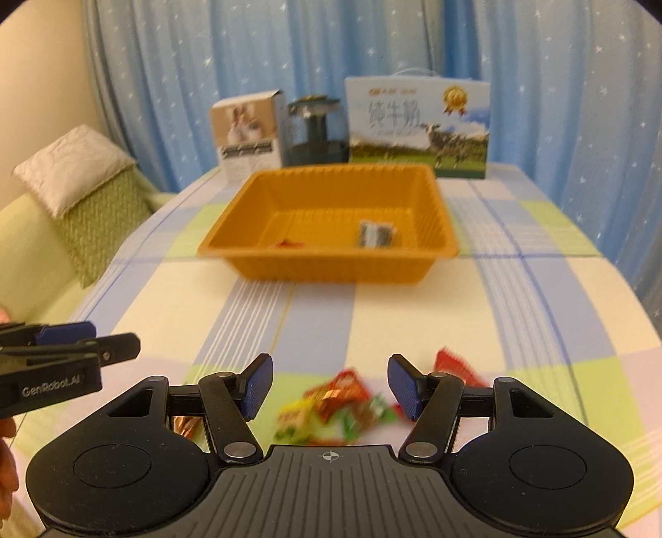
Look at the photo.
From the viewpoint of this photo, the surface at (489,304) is 302 millimeters away.
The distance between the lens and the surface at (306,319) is 315 millimeters.
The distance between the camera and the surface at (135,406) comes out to 71 millimeters.
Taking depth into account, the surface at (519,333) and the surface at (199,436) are 309 millimeters apart.
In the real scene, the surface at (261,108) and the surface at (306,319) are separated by 440 millimeters, point to point.
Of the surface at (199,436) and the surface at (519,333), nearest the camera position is the surface at (199,436).
